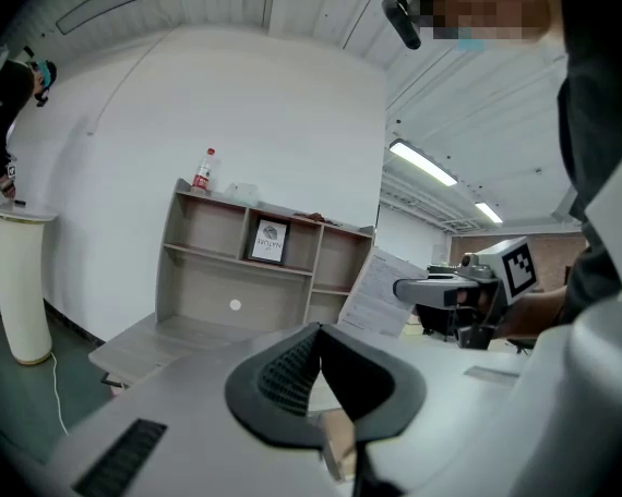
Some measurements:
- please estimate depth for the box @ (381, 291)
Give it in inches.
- About 8.0 in.
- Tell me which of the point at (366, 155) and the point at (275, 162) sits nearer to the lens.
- The point at (275, 162).
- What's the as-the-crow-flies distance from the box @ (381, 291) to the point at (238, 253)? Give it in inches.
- About 21.6 in.
